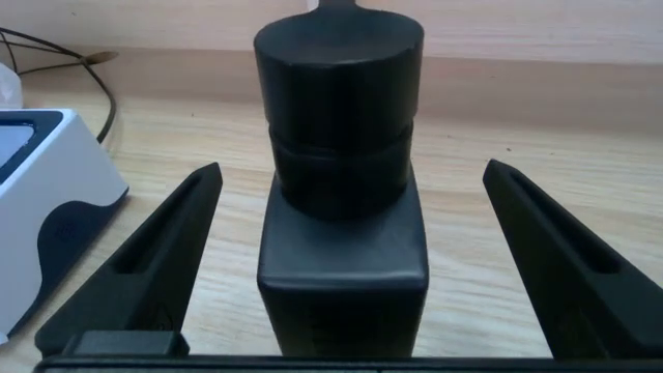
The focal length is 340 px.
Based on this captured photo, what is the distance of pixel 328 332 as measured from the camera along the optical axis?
7.4 centimetres

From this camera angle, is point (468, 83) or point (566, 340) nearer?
point (566, 340)

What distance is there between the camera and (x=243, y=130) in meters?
0.283

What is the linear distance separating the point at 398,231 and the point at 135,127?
307 mm

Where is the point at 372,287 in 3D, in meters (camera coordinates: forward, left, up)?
(0.064, -0.008, -0.019)

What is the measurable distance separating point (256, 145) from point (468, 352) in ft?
0.649

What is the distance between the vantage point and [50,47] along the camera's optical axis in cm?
48.3

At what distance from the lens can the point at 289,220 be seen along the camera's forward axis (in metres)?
0.075

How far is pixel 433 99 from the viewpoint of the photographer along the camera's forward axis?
29.3 centimetres

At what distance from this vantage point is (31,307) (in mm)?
165

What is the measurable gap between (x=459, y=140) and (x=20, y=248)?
266 millimetres

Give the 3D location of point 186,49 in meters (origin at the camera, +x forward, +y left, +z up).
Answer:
(0.437, 0.188, 0.179)

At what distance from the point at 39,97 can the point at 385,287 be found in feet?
1.510

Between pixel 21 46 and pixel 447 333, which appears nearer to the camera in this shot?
pixel 447 333

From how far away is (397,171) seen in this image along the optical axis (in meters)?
0.071

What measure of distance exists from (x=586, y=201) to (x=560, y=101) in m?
0.118

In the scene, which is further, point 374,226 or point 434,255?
point 434,255

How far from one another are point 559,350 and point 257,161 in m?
0.210

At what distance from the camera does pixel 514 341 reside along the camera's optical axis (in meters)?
0.146

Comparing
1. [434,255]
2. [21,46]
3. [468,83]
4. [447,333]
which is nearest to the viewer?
[447,333]

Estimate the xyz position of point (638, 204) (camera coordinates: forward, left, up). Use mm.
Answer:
(194, -177, -10)

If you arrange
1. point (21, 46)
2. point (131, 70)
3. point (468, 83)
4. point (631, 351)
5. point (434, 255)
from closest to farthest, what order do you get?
point (631, 351) → point (434, 255) → point (468, 83) → point (131, 70) → point (21, 46)

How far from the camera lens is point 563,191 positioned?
0.674 feet
